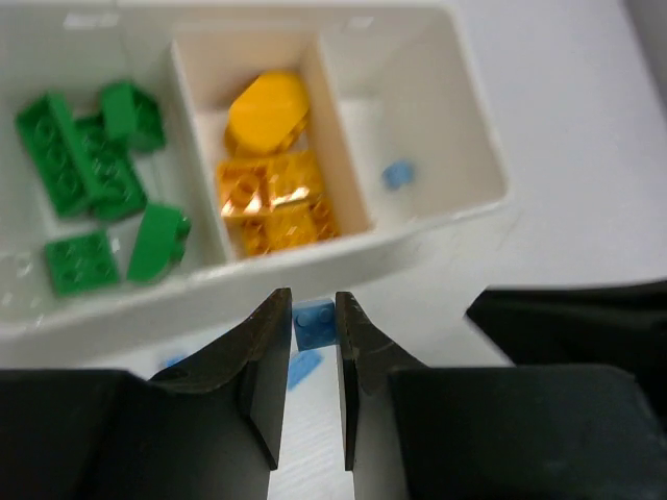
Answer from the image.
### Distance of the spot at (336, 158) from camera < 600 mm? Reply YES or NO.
YES.

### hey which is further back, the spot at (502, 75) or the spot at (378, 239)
The spot at (502, 75).

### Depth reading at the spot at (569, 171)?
415 mm.

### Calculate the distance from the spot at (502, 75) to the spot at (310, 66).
237 mm.

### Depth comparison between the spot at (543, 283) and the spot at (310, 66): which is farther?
The spot at (543, 283).

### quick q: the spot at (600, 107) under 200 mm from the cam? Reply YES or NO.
NO.

